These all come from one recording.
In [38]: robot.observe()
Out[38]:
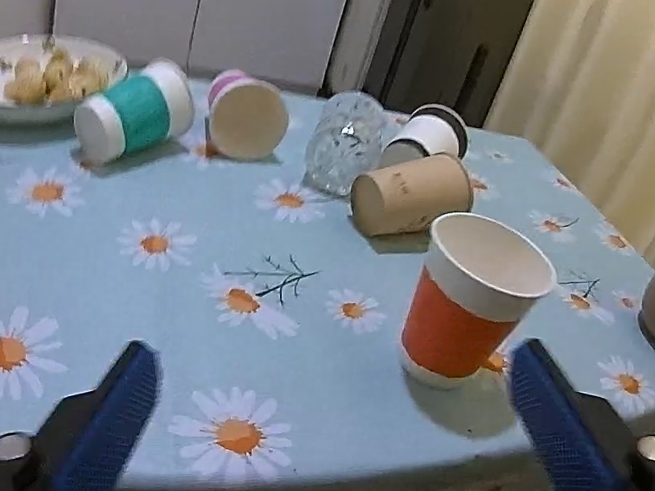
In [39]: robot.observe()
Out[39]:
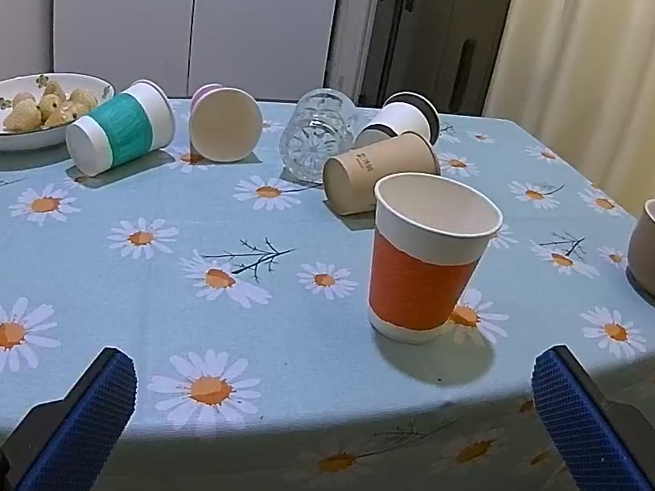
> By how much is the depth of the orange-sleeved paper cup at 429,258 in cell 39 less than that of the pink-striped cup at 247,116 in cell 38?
0.171 m.
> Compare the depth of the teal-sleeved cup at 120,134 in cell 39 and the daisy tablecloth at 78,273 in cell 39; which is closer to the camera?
The daisy tablecloth.
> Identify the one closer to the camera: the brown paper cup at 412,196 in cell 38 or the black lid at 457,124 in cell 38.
The brown paper cup.
